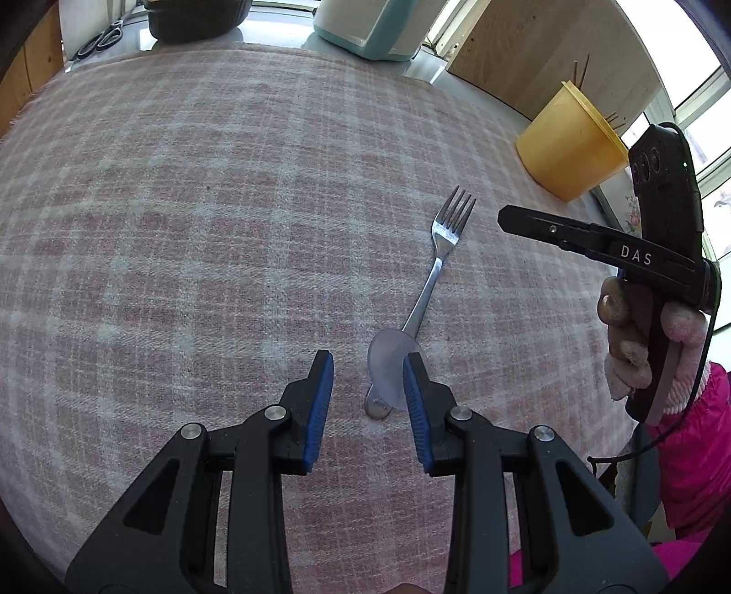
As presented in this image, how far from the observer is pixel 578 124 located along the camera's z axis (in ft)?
0.728

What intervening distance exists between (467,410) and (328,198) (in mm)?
152

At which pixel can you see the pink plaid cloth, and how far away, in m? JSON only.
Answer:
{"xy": [205, 205], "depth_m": 0.145}

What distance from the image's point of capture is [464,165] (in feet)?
0.841

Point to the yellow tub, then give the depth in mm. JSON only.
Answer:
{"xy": [566, 145], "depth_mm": 253}

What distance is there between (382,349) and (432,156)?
0.634 ft

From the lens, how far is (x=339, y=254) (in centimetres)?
16.8

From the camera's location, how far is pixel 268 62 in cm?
21.6

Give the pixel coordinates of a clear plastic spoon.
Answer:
(388, 365)

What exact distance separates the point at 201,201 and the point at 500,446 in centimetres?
18.9

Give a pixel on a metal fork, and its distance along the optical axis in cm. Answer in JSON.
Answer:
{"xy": [438, 269], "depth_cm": 19.0}

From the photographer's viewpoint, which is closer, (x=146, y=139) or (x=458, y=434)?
(x=458, y=434)

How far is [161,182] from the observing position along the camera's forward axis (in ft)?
0.450

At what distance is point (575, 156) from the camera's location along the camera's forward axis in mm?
255

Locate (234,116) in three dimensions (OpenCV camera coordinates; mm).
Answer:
(-106, -138, 176)

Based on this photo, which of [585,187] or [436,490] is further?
[585,187]

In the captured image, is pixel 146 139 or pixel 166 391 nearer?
pixel 166 391

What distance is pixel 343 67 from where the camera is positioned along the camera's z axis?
254 mm

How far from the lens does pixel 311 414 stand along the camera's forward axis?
0.079 metres

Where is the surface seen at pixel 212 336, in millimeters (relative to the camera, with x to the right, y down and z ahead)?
(-77, 24, 124)

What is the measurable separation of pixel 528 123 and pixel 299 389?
0.642 m
